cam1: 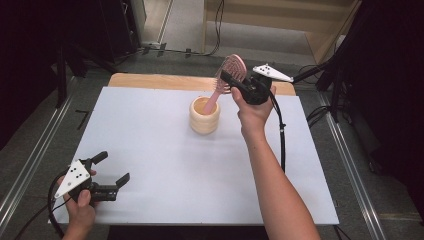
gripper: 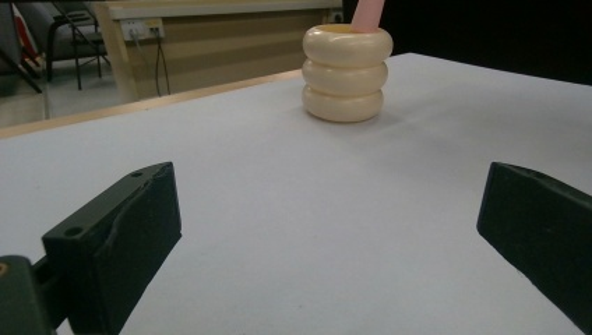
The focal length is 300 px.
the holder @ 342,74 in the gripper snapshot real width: 0.099 metres
